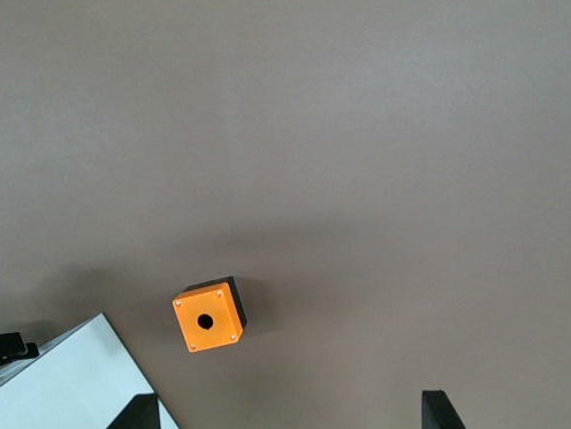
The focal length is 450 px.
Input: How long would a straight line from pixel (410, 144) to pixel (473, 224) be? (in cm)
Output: 14.1
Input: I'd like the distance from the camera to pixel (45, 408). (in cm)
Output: 49.6
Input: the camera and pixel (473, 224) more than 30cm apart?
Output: Yes.
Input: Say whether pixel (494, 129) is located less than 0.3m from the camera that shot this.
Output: No.
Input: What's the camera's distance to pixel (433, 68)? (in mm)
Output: 571
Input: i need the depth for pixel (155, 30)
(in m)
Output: 0.610
